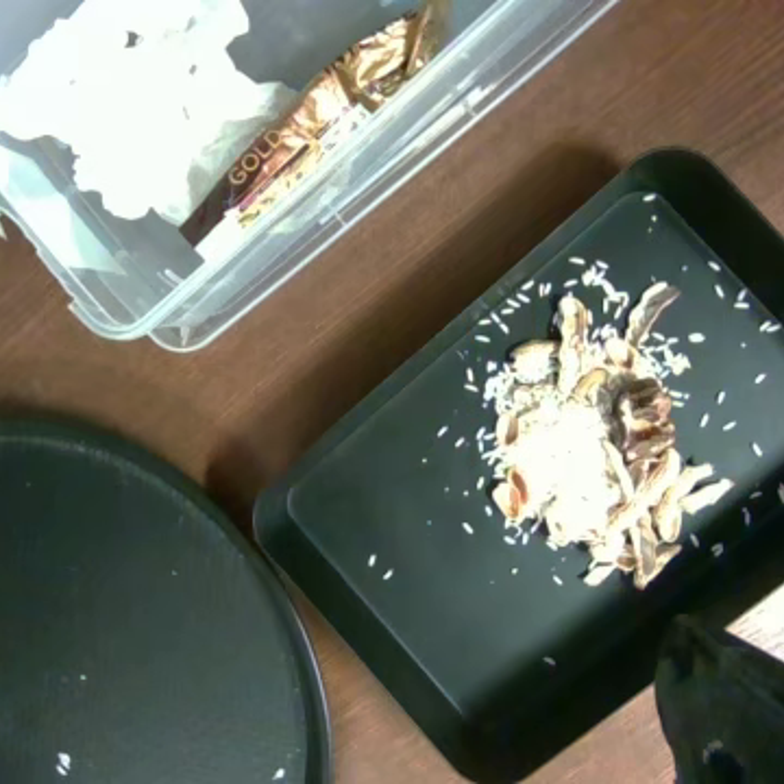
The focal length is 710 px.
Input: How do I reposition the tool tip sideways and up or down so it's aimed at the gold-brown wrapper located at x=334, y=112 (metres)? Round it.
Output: Right: 0.01 meters, up: 0.05 meters.
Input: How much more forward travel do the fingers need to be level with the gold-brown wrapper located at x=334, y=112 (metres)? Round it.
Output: 0.29 meters.
